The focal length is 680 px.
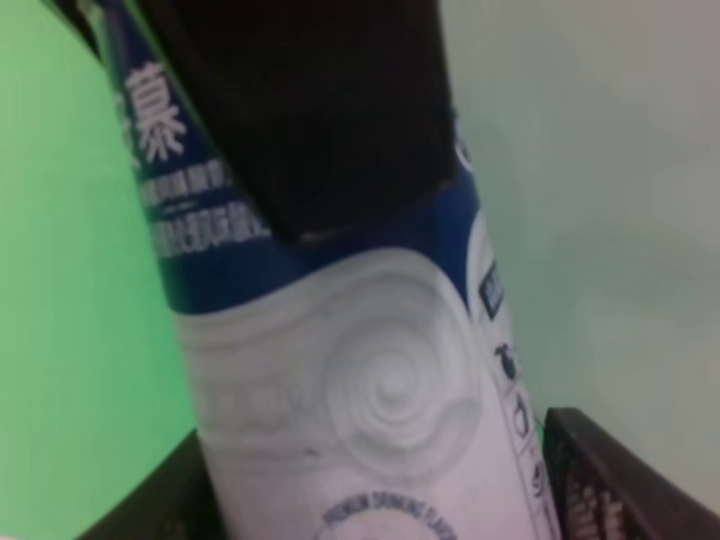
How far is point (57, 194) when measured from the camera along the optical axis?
0.482 metres

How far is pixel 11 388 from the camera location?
0.386 meters

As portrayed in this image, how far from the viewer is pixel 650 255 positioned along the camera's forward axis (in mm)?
435

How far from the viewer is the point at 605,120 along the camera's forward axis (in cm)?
43.1

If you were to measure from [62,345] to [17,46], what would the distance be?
27.9cm

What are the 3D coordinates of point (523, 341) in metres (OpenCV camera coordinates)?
(0.122, 0.053, 0.518)

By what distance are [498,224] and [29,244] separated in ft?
1.059

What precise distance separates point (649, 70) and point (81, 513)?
40.1 centimetres

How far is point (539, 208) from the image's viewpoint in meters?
0.479

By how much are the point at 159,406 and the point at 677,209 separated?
1.091 ft

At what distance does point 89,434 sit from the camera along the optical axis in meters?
0.387

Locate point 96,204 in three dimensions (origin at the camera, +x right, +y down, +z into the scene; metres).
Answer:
(-0.190, -0.048, 0.493)

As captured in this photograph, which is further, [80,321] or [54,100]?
[54,100]

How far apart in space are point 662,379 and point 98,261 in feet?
1.247

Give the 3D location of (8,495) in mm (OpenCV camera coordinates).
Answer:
(-179, 114, 350)

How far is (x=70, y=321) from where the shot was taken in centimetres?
42.6

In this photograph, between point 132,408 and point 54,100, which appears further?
point 54,100

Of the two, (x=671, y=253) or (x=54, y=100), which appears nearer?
(x=671, y=253)

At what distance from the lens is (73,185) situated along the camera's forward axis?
49.4cm

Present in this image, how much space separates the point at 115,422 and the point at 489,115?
31.7 cm

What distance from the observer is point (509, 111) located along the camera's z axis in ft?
1.556
